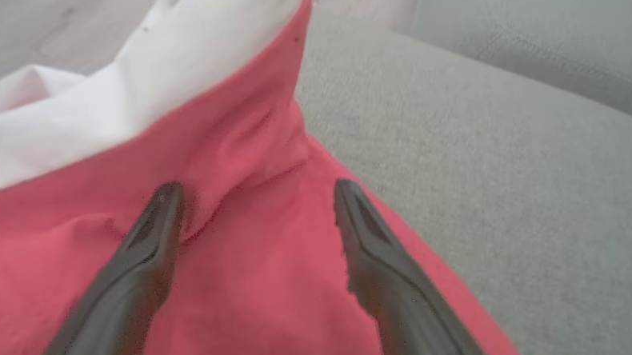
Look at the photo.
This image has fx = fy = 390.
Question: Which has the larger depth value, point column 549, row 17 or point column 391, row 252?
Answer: point column 549, row 17

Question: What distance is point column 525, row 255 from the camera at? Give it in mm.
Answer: about 204 millimeters

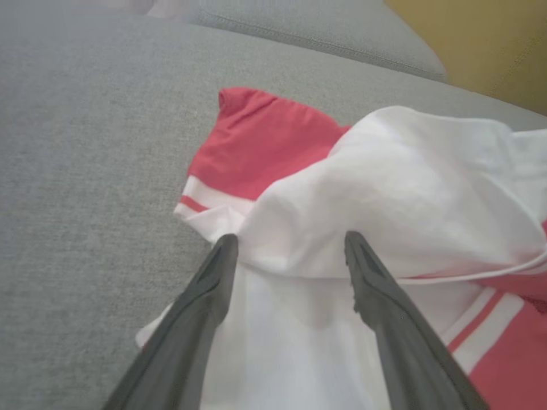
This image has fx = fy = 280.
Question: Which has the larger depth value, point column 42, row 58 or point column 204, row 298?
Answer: point column 42, row 58

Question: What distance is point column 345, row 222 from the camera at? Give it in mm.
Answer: about 105 millimeters

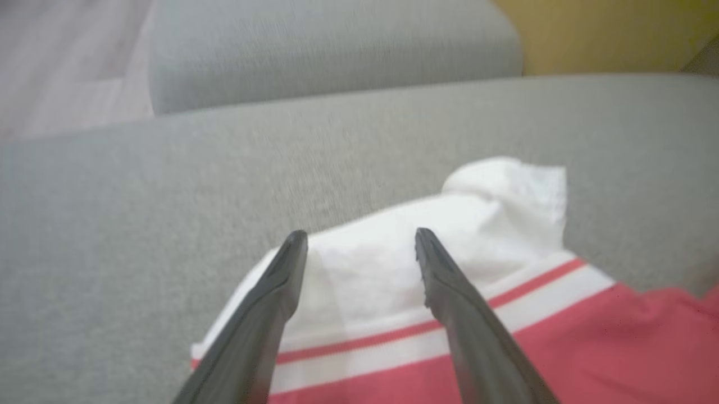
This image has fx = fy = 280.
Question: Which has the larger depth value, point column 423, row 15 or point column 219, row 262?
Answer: point column 423, row 15

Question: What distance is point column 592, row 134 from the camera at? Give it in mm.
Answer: about 192 millimeters

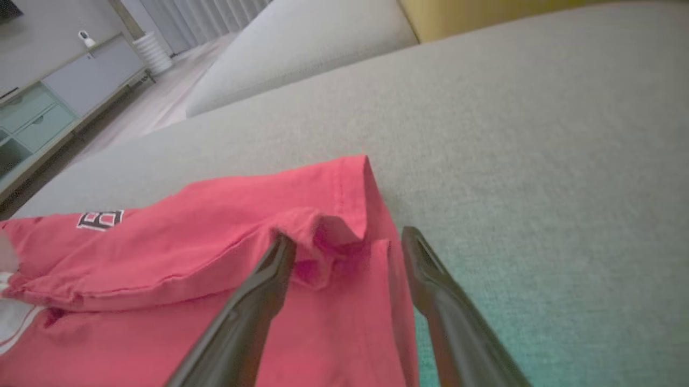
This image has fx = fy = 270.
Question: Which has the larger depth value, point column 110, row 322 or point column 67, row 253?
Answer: point column 67, row 253

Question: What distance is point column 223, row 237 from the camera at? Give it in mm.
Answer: about 165 millimeters

